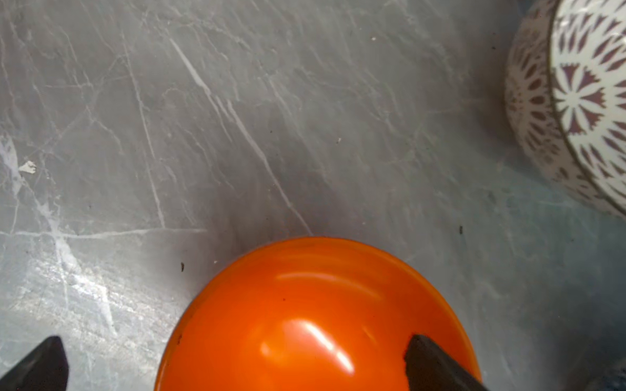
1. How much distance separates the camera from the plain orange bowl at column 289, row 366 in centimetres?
15.8
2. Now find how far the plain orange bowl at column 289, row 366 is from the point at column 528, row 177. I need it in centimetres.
15.1
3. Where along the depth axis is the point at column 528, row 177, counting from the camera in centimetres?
21.1
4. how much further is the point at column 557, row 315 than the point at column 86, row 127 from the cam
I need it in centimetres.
6.7
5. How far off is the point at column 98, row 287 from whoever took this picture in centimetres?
15.9
